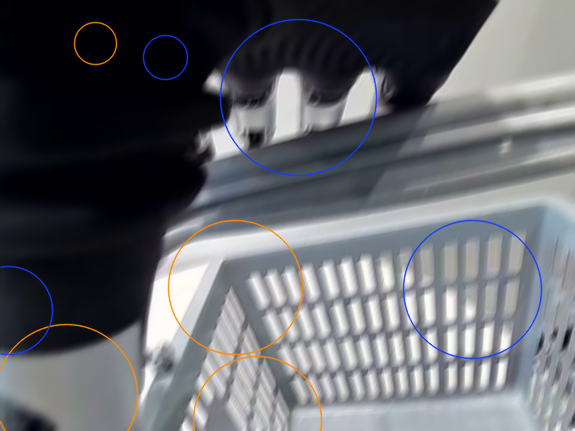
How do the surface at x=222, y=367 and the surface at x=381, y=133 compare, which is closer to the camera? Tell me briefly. Going with the surface at x=381, y=133.
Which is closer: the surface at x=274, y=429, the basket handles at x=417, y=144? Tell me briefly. The basket handles at x=417, y=144, I think.
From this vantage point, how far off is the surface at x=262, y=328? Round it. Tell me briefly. 32 centimeters or so.
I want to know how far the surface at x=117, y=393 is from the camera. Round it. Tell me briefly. Its depth is about 7 centimeters.
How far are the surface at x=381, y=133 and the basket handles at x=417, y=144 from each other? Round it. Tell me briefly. The distance is about 1 centimeter.
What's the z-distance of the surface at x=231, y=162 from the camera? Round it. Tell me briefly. That's 10 centimeters.
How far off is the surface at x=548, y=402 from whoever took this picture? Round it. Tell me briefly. Looks like 30 centimeters.
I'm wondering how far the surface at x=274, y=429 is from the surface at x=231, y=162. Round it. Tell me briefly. Somewhere around 30 centimeters.
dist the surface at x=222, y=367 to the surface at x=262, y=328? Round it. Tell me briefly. Somewhere around 6 centimeters.
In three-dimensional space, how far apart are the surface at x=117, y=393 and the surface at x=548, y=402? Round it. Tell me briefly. Approximately 34 centimeters.
